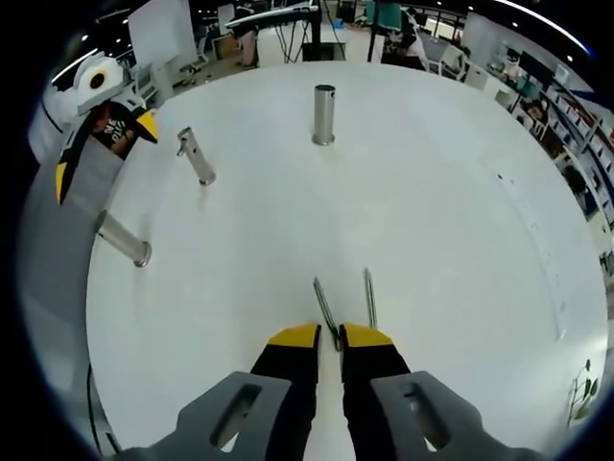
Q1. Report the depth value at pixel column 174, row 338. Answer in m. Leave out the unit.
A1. 0.111

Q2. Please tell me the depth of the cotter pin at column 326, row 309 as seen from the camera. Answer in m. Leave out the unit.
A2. 0.129

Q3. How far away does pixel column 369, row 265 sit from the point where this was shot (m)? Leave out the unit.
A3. 0.143

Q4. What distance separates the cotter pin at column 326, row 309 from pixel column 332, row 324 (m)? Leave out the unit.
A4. 0.011

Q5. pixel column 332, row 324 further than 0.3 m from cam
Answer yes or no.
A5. no

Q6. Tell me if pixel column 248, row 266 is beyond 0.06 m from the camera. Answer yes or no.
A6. yes

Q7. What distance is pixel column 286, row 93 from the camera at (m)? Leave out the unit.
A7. 0.280

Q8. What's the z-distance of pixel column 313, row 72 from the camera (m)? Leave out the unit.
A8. 0.343

